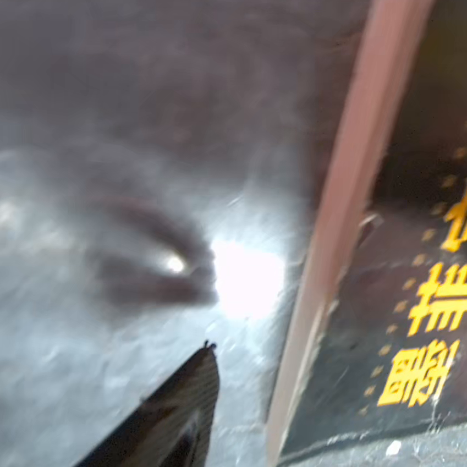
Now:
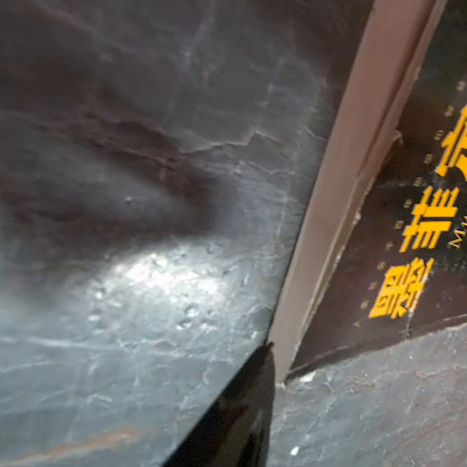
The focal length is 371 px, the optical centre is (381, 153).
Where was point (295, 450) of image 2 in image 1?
out of view
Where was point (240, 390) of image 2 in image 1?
on the gripper
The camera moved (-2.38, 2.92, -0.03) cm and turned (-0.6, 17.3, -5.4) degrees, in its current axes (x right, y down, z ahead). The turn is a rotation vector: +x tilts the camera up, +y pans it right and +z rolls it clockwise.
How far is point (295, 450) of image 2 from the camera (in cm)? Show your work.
Same point in image 1: out of view, so can't triangulate
Estimated depth ≈ 17.1 cm
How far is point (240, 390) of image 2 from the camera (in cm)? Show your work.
Same point in image 1: it moves with the camera, so can't triangulate
Estimated depth ≈ 7.8 cm
